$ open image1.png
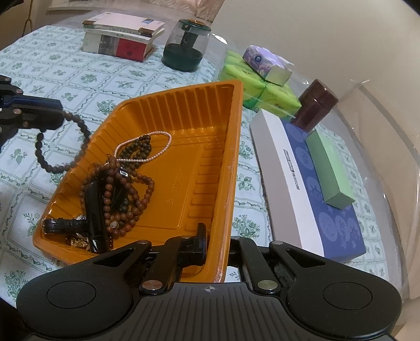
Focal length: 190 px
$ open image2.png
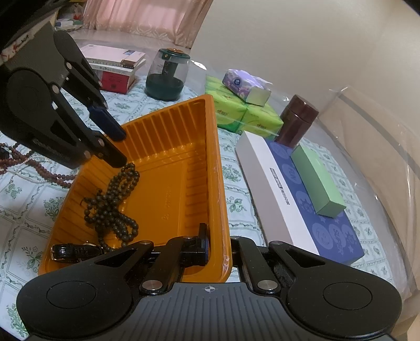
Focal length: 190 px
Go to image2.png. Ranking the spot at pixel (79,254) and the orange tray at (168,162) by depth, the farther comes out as the orange tray at (168,162).
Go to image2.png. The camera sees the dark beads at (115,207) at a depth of 9 inches.
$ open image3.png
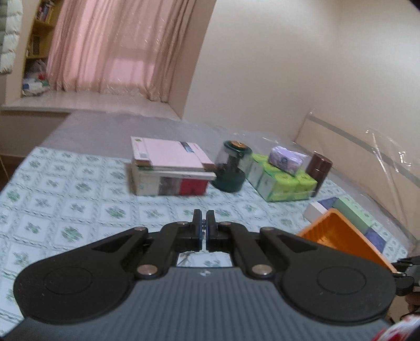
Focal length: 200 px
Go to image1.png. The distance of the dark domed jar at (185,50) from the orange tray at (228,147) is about 19 inches.
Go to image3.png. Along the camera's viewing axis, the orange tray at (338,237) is 15 inches out.
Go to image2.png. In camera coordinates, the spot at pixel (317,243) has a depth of 12 inches.
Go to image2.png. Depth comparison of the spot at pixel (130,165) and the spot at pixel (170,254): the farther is the spot at pixel (130,165).
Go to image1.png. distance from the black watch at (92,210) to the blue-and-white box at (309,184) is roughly 14 inches
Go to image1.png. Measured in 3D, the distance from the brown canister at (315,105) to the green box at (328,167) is 11 inches.
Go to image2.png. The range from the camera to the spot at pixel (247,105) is 21 inches.
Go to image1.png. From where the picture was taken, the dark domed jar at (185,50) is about 19 inches away.
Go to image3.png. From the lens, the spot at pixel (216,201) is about 23 inches away.
